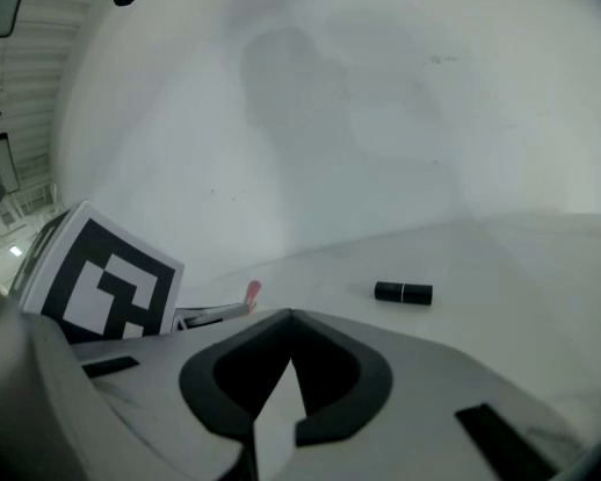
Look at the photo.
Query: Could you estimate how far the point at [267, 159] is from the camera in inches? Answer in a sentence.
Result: That's 13.2 inches.
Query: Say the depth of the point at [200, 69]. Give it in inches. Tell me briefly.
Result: Depth: 10.0 inches.
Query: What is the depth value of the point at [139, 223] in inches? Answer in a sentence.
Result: It's about 21.7 inches away.
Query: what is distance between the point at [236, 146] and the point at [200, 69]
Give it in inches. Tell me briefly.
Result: Best guess: 8.7 inches.
